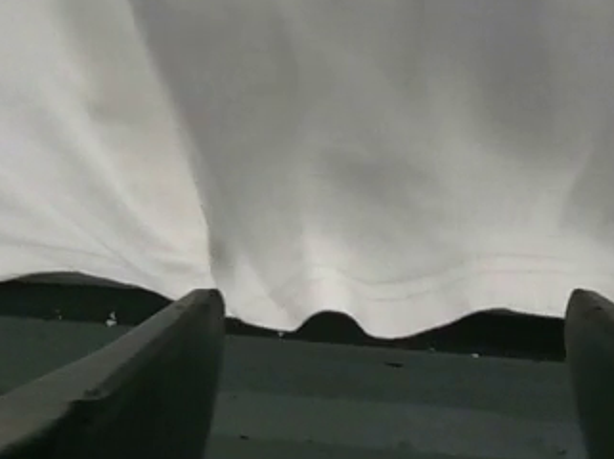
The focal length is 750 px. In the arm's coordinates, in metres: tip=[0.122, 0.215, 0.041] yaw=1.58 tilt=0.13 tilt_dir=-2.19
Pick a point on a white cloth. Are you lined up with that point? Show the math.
White cloth: at (400, 37)
Where the gripper would land: (407, 208)
Gap right in the image ≈ -0.002 m
Gap up in the image ≈ 0.043 m
Image right, in the arm's axes = (cos(yaw), sin(yaw)) = (cos(1.58), sin(1.58)) = (-0.009, 1.000)
Image up, in the arm's axes = (-sin(yaw), cos(yaw)) = (-1.000, -0.009)
Move = gap right * image right + gap up * image up = -0.002 * (-0.009, 1.000) + 0.043 * (-1.000, -0.009) = (-0.043, -0.002) m
Goal = tip + move = (0.122, 0.215) + (-0.043, -0.002) = (0.079, 0.213) m
Distance to move = sqrt((-0.043)^2 + (-0.002)^2) = 0.043 m
Lined up (within 0.02 m)? 0.043 >= 0.02, so no
